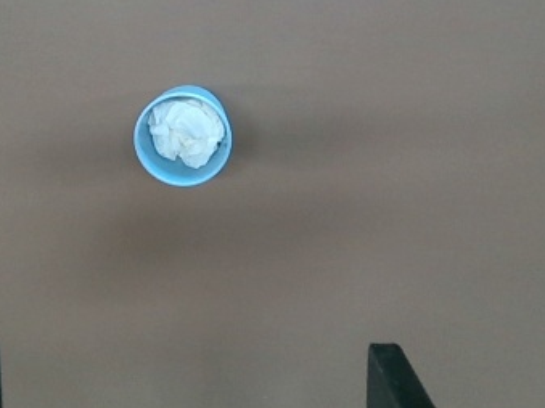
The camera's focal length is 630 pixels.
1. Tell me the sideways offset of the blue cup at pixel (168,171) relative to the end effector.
4.0 cm to the left.
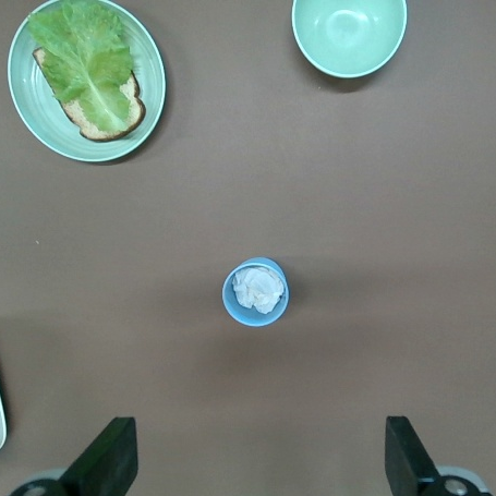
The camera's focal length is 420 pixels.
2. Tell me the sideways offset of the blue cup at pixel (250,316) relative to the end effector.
4.0 cm to the left.
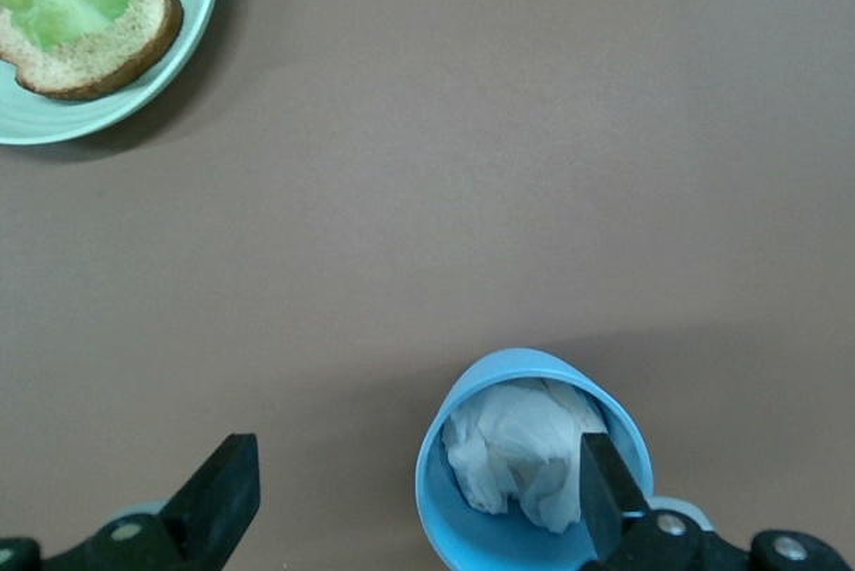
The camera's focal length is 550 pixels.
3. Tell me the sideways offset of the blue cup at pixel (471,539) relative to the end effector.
1.6 cm to the right.
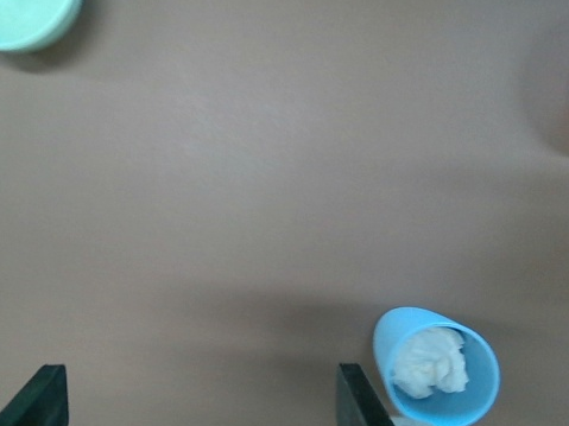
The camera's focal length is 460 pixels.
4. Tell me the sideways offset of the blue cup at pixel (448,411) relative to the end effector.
17.7 cm to the right.
